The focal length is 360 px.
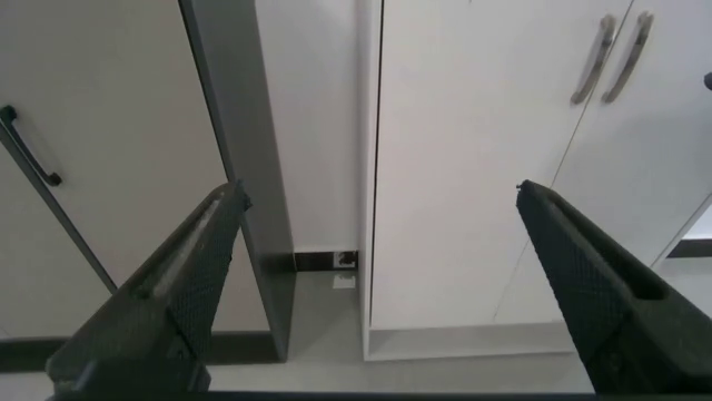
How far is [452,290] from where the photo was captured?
2.030ft

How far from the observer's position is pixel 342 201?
2.716 ft

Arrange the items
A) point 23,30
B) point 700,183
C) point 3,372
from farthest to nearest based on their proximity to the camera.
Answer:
point 3,372, point 700,183, point 23,30

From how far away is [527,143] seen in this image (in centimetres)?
43.6

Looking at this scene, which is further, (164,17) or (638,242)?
(638,242)

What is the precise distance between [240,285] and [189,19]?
1.310 feet

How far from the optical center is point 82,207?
48.7cm

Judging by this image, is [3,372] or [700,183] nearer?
[700,183]

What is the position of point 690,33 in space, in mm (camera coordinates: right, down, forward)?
(338, -175, 362)

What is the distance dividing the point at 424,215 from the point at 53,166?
1.581 feet

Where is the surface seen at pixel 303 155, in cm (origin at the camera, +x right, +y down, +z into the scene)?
(-11.0, -10.6, 75.2)

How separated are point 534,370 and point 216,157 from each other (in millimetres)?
754

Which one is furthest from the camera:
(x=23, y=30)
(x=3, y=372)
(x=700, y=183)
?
(x=3, y=372)

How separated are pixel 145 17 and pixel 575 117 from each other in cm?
47.5

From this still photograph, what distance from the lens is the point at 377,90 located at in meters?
0.389

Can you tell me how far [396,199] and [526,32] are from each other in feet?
0.784

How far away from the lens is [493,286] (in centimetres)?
61.8

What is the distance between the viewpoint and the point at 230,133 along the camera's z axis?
1.517 feet

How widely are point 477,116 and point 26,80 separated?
0.494 m

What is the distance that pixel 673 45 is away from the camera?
36.9 cm

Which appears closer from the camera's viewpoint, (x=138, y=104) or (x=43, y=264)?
(x=138, y=104)

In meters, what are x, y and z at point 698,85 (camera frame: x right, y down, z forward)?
(0.382, -0.135, 0.399)

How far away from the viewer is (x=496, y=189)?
0.481m
